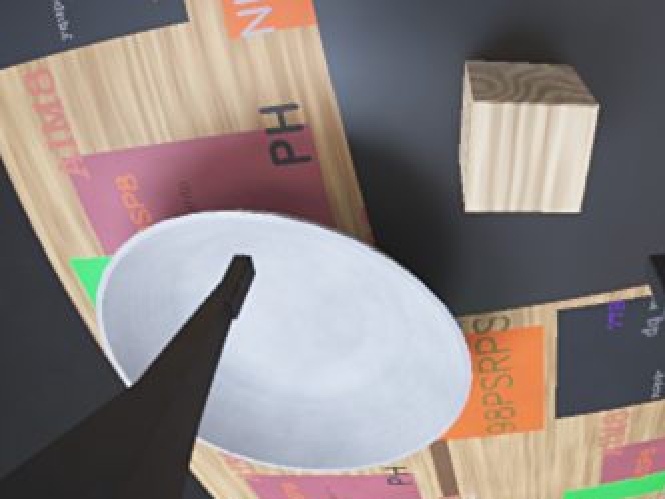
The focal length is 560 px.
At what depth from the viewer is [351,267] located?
271mm

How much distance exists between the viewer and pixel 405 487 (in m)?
0.42

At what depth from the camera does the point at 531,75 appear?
0.622 ft

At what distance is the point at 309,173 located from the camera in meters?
0.25

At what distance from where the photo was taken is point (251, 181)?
0.849ft

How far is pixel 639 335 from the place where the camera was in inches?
11.34

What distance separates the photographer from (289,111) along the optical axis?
0.768 feet

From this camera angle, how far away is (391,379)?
305 mm
